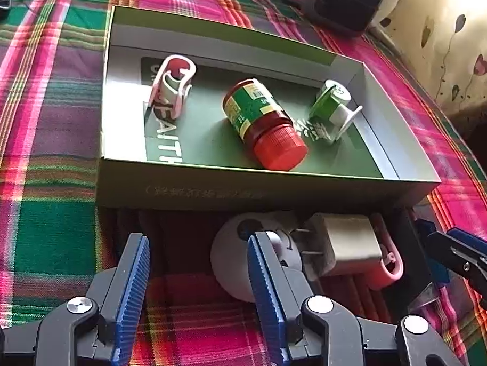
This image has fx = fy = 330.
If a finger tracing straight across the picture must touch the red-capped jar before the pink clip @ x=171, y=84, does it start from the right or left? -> Right
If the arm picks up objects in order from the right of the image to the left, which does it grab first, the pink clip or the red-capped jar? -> The red-capped jar
